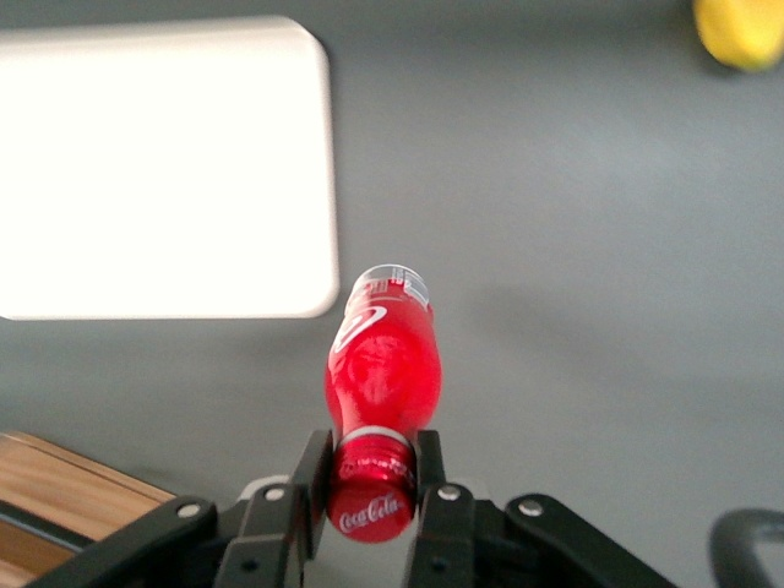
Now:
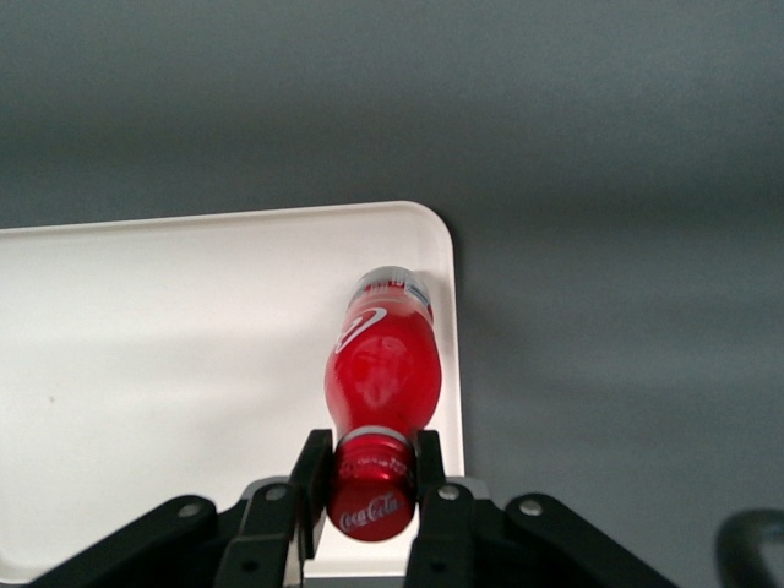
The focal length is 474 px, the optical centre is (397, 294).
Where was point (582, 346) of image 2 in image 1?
[422, 141]
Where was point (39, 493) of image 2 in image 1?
[17, 251]
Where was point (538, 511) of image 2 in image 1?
on the gripper
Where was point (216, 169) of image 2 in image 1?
out of view
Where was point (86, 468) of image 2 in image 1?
[51, 233]
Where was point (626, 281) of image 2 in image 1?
[458, 89]
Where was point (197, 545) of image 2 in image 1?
on the gripper
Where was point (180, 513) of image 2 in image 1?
on the gripper
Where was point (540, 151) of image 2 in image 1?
out of view
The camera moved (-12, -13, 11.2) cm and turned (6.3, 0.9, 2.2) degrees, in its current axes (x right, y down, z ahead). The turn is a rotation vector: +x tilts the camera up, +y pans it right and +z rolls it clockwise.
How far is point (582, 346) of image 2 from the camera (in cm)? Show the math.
In image 1: (422, 141)
Lens distortion: small
Corrected for the turn = (422, 141) rotated by (-6.3, -0.9, -2.2) degrees = (409, 196)
Parallax in x = 409 - 582 = -173 px
Pixels from centre = 409 - 397 = 12 px
Depth = (focal length * move right - pixels from centre * move ahead) / parallax = (474 * (-12) - 12 * 11.2) / (-173) = (-5688 - 134.4) / (-173) = -5822.4 / (-173) = 33.7 cm
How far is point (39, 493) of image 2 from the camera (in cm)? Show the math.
In image 1: (17, 251)
Lens distortion: small
Corrected for the turn = (17, 251) rotated by (-6.3, -0.9, -2.2) degrees = (5, 318)
Parallax in y = 318 - 493 = -175 px
Pixels from centre = 318 - 294 = 24 px
Depth = (focal length * move down - pixels from centre * move ahead) / parallax = (474 * (-13) - 24 * 11.2) / (-175) = (-6162 - 268.8) / (-175) = -6430.8 / (-175) = 36.7 cm
